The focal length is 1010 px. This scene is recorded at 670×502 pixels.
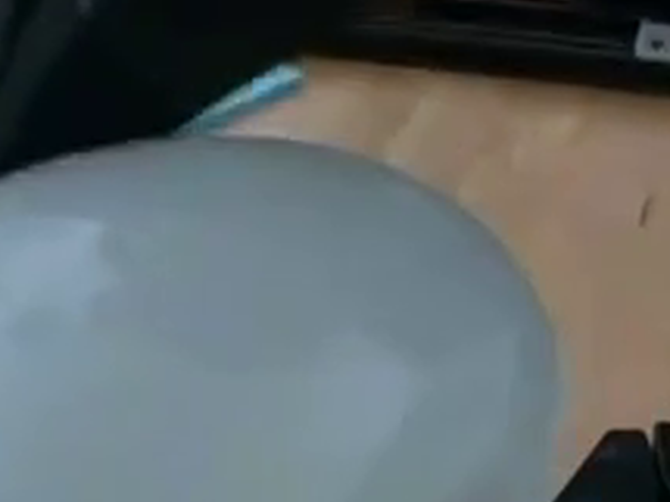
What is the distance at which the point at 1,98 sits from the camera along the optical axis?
16.1cm

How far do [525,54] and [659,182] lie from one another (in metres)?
0.117

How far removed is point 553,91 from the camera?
0.515 m

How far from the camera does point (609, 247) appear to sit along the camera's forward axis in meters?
0.406

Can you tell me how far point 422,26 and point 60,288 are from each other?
457 mm

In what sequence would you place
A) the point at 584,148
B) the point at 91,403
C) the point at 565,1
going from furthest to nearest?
the point at 565,1 → the point at 584,148 → the point at 91,403

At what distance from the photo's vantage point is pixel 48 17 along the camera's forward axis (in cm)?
16.0

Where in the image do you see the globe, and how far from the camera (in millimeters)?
(163, 431), 106 millimeters

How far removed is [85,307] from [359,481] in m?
0.037

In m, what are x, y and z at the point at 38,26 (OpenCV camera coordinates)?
(-0.041, -0.032, 0.160)

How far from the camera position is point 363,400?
0.107m

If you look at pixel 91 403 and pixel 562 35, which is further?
pixel 562 35

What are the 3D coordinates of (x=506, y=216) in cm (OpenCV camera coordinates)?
(7.4, -1.5, 42.9)

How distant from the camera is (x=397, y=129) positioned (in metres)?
0.494

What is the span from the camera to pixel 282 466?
103mm

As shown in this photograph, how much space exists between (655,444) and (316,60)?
1.571 feet

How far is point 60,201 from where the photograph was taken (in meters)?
0.129
